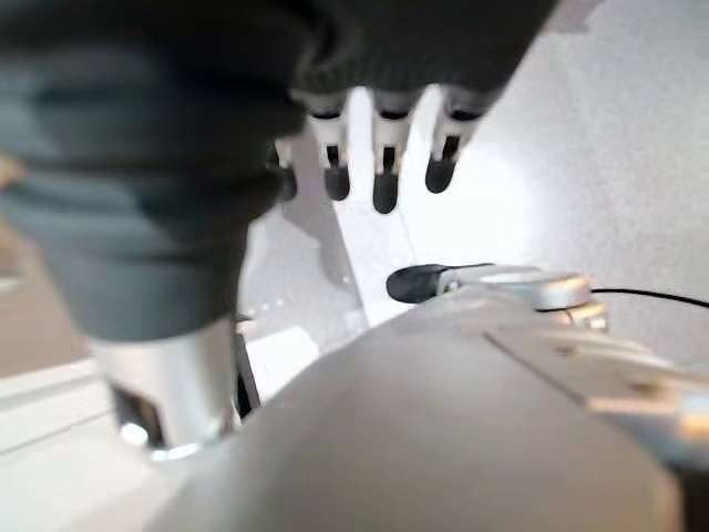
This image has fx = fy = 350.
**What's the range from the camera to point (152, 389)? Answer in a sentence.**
The depth is 75 millimetres.

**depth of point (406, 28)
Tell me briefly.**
65 millimetres.

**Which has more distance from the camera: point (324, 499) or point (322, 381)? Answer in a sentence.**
Point (322, 381) is the more distant one.

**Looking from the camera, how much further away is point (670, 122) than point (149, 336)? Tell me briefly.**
Approximately 498 millimetres.

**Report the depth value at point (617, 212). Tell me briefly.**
About 582 millimetres.

